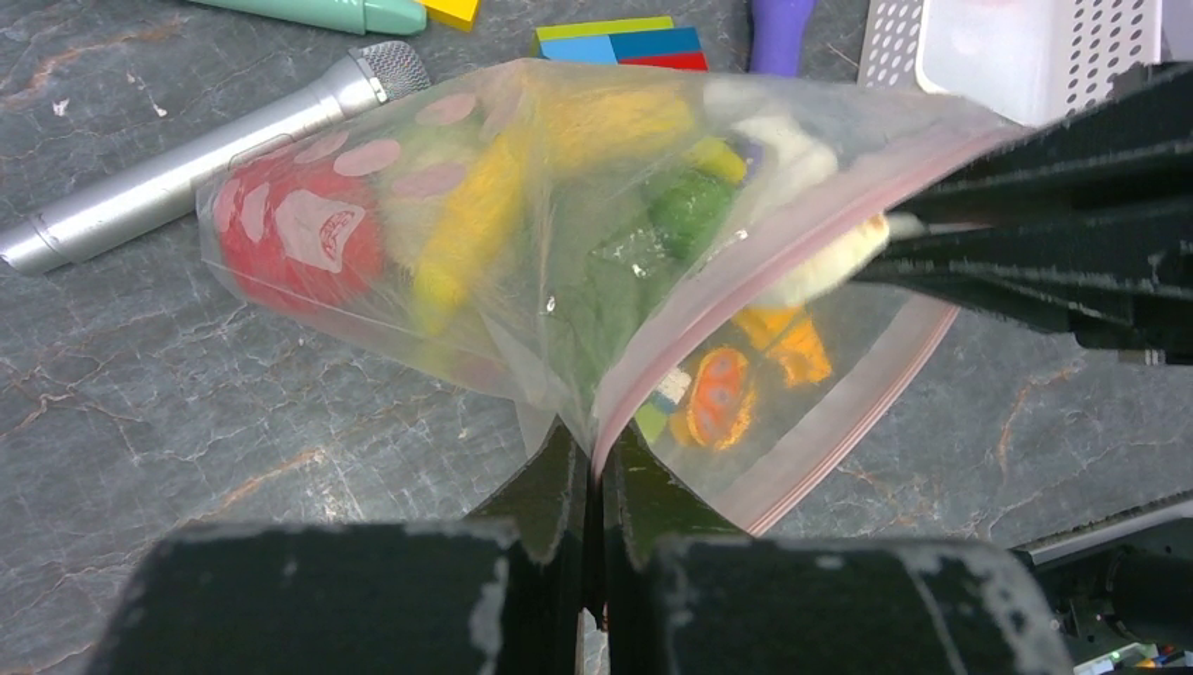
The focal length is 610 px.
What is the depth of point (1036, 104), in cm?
53.0
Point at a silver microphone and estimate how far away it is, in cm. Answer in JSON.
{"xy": [121, 207], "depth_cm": 31.4}
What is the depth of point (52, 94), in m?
0.336
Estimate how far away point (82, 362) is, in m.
0.318
